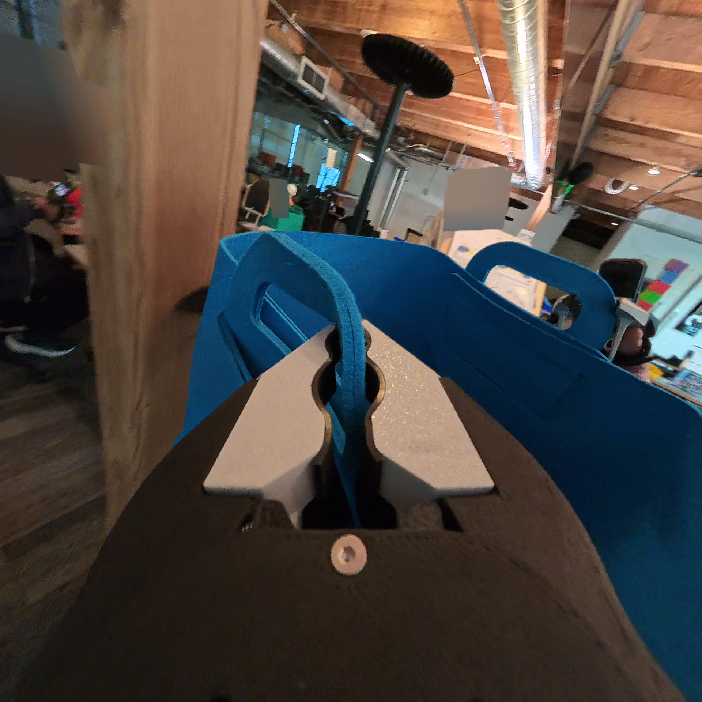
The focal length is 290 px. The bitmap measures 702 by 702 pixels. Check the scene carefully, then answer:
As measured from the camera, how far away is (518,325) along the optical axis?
0.299 m

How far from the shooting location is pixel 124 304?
491 millimetres

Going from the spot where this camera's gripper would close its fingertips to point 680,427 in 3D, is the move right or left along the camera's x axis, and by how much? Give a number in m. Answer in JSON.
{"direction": "right", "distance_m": 0.240}

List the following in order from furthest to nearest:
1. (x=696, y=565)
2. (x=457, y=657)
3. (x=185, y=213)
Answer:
(x=185, y=213)
(x=696, y=565)
(x=457, y=657)

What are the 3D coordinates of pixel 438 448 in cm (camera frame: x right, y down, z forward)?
(2.1, 2.4, 7.2)

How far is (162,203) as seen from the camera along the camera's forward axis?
428 millimetres

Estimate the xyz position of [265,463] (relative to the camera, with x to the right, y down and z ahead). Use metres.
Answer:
(-0.020, 0.026, 0.068)

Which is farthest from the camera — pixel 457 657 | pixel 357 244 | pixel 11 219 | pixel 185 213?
pixel 11 219

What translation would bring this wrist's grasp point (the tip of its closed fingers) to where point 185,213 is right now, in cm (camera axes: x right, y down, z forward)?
(-25.9, -20.1, 31.1)

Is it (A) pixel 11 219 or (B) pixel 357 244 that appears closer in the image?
(B) pixel 357 244

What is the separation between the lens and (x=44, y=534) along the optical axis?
1070mm

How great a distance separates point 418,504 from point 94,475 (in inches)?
68.89

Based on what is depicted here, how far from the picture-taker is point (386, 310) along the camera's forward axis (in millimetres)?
352

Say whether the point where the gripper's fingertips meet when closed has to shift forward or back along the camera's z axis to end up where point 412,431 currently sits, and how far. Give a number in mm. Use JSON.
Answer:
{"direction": "back", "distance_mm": 76}

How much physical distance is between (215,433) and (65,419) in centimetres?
198.1

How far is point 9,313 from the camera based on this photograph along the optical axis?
1.471 meters

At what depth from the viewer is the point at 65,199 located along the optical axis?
1349mm

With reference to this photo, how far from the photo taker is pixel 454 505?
60 mm

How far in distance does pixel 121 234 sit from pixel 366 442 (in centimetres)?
54.4

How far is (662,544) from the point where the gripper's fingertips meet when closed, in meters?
0.251

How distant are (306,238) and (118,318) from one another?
453 millimetres

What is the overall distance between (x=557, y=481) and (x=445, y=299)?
0.219m

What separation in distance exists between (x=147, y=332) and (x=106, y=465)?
51.0 cm

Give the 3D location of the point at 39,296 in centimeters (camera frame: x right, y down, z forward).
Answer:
(-154.9, -27.0, 146.3)

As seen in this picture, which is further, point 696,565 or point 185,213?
point 185,213

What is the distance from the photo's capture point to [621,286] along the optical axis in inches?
14.71
